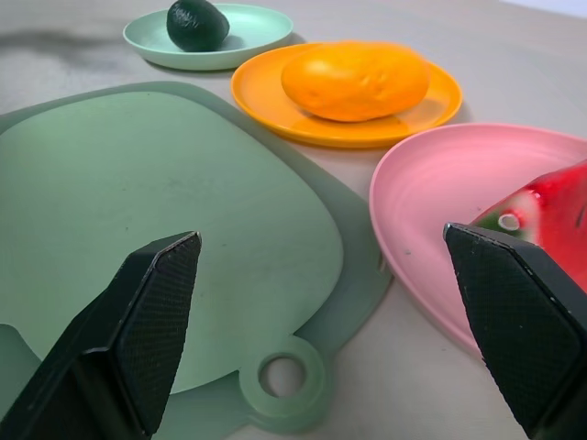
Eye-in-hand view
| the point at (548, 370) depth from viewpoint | 63 millimeters |
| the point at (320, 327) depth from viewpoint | 164 millimeters |
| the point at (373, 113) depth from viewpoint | 268 millimeters |
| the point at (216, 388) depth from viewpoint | 145 millimeters |
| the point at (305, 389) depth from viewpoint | 141 millimeters |
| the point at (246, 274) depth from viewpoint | 185 millimeters |
